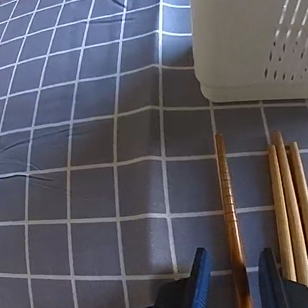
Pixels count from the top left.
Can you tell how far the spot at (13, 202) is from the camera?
Close to 157 millimeters.

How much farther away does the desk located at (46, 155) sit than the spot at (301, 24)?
I'd say 66 millimeters.

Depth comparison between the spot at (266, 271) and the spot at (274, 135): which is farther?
It's the spot at (274, 135).

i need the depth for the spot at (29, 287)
Depth: 138 millimeters.

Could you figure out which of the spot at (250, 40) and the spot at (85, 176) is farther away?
The spot at (85, 176) sits farther back.

